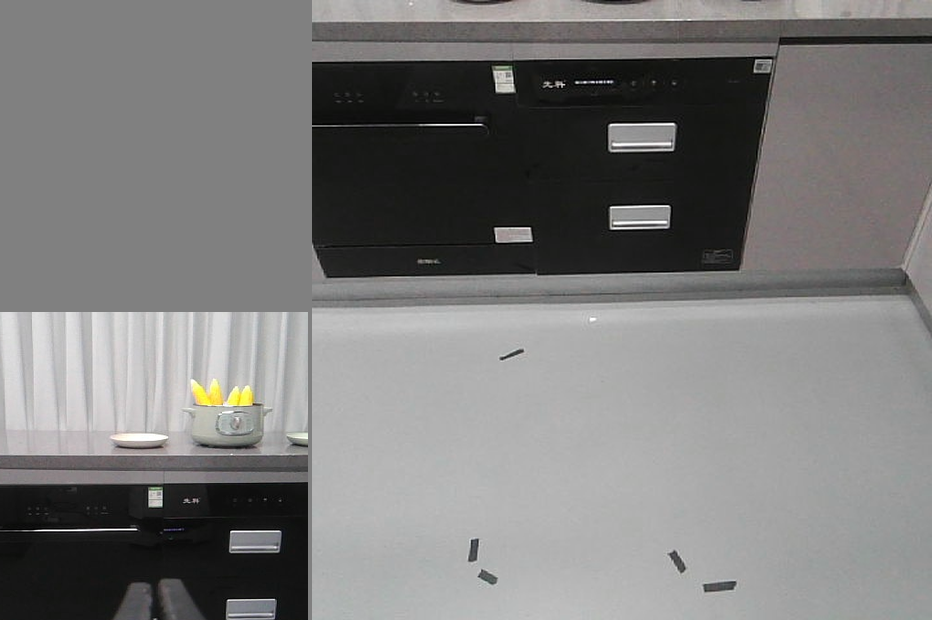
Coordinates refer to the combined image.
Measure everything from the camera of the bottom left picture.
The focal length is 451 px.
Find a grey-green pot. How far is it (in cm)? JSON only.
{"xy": [226, 425], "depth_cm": 139.6}
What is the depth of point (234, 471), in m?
1.355
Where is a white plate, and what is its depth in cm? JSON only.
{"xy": [138, 440], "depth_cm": 153.1}
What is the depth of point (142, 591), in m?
0.111
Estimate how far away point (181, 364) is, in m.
1.864
